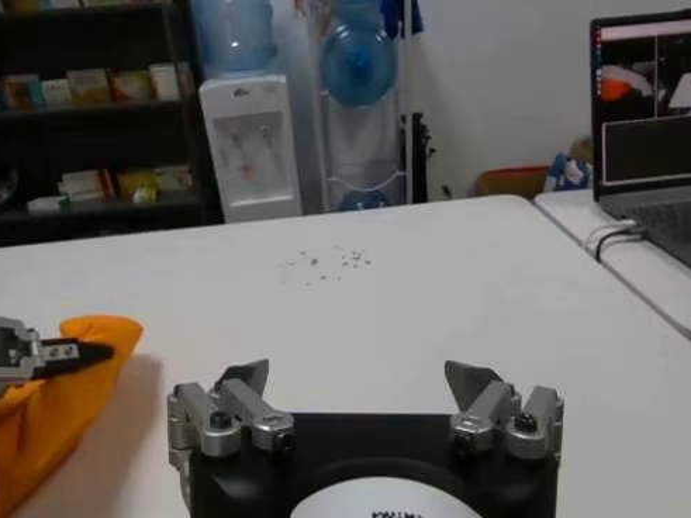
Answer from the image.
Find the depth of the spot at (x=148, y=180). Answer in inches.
75.1 inches
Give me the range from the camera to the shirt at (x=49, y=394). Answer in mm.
320 millimeters
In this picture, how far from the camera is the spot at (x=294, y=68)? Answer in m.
1.878 meters
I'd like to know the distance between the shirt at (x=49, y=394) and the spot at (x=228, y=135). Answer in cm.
142.3 centimeters
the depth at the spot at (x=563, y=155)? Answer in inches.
79.2 inches
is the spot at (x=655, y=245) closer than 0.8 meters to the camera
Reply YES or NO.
YES
